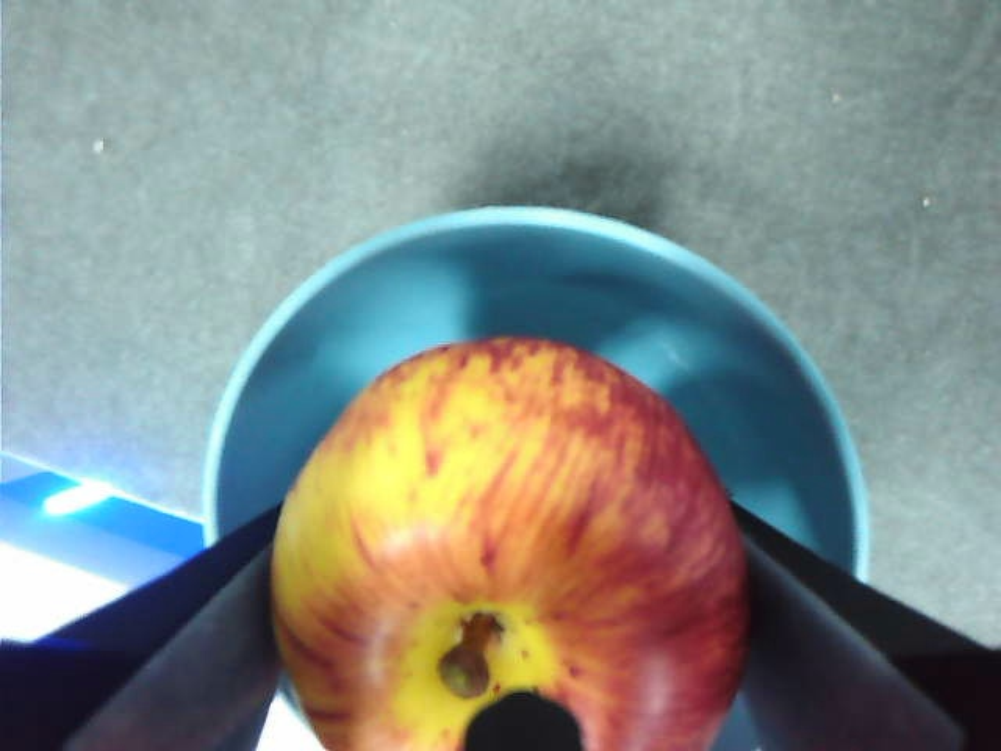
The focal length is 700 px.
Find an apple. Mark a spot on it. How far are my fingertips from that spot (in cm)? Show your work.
Where the fingertips would meet: pixel (512, 509), depth ≈ 13.4 cm
Apple: pixel (509, 523), depth ≈ 8.2 cm
Forward = object depth − fingertip depth = 8.2 − 13.4 = -5.2 cm
Right of the fingertips ≈ 0.0 cm
Down from the fingertips ≈ -0.8 cm
Total distance = √(forward² + right² + down²) = √((-5.2)² + 0.0² + (-0.8)²) = 5.3 cm
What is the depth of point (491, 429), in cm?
8.6
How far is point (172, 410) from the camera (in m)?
0.194
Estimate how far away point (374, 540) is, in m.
0.083
